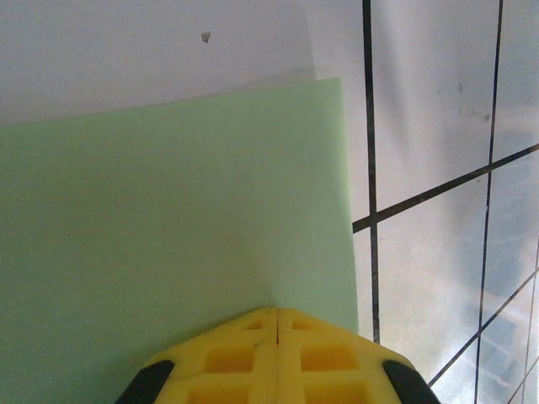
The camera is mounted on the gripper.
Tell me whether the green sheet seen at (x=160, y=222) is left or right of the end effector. Left.
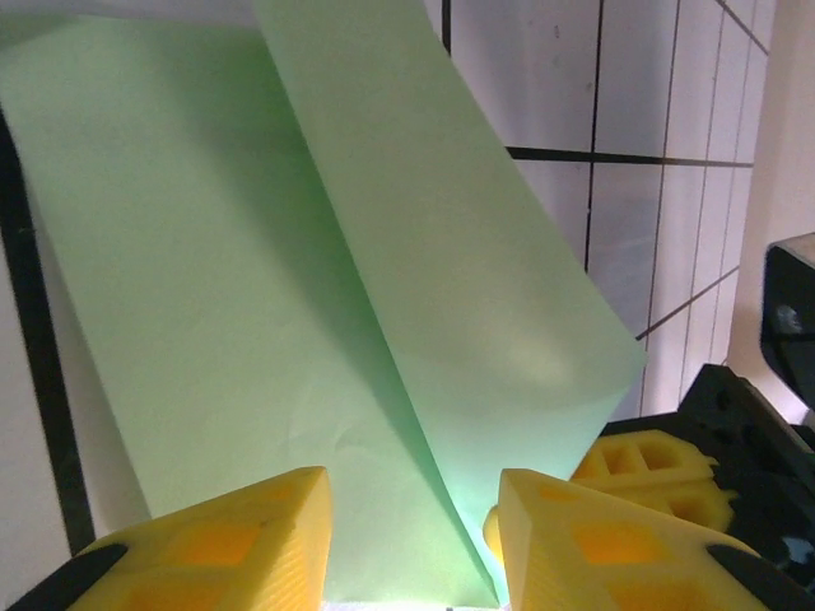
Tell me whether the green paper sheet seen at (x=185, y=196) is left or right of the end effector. Left.
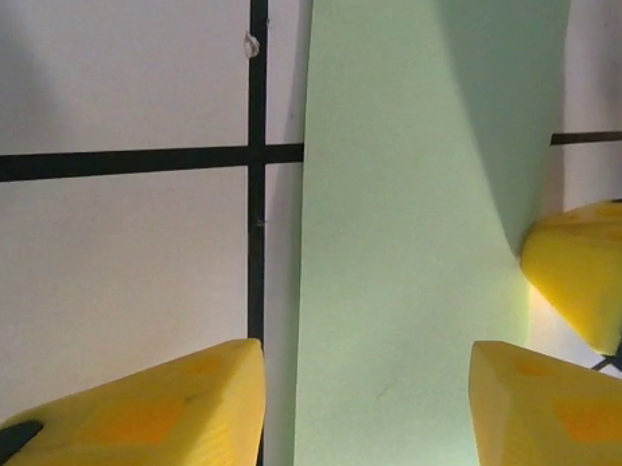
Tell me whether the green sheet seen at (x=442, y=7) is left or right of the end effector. Right.
